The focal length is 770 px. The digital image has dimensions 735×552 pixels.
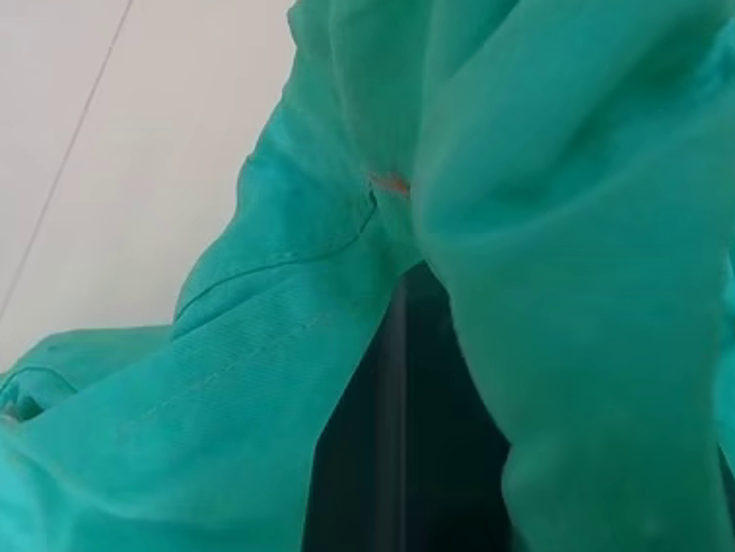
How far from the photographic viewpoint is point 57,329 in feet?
0.90

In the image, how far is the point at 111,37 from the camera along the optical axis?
0.35m

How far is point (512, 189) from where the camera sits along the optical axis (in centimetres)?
6.3

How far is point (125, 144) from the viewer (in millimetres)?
315

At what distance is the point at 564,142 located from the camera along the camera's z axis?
6.1cm

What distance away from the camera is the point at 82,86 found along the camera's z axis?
0.34m

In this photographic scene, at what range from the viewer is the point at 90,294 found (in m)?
0.28

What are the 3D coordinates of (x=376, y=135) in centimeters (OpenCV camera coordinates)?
(0.1, -1.5, 7.9)

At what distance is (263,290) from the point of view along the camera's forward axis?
4.81 inches

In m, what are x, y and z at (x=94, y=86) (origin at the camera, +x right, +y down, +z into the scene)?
(-0.119, -0.083, 0.337)

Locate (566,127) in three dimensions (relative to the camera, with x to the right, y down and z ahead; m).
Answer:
(0.016, -0.012, 0.061)

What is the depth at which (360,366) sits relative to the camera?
71mm
